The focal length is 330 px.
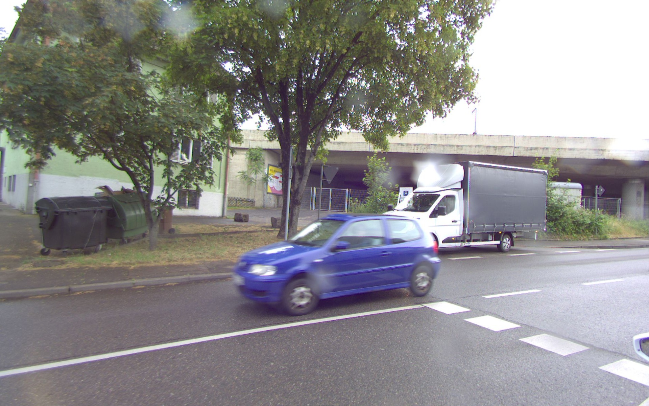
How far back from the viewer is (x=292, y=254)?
518 cm

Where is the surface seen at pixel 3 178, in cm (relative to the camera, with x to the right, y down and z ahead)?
(-1583, -129, 1630)

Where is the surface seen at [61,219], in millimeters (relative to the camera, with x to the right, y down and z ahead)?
(-6368, 315, 7978)

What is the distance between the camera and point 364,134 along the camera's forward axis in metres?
15.7

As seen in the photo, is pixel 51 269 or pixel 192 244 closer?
pixel 51 269

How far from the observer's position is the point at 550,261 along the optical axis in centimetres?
983

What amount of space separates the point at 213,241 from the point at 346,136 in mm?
22311

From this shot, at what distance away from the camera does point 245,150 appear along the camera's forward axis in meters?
31.7

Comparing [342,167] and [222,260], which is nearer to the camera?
[222,260]

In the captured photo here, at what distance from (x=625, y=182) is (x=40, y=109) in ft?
137

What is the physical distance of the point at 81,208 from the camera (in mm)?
8294

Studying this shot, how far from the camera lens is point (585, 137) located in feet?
92.7

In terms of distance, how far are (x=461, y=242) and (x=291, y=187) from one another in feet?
21.0

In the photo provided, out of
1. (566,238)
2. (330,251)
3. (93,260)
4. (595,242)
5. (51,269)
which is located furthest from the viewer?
(566,238)

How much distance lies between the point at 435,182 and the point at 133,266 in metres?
9.71

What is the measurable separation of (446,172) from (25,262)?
12.1 meters

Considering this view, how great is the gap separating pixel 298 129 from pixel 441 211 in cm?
554

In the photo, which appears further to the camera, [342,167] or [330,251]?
[342,167]

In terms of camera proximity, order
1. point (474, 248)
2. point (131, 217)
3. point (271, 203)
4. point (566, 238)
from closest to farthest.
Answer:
point (131, 217), point (474, 248), point (566, 238), point (271, 203)

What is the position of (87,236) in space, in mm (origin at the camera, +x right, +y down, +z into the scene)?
(-6151, 767, 8528)

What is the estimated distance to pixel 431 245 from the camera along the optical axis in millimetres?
6090

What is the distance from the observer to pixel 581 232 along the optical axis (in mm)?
18484

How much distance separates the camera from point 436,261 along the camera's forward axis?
622cm
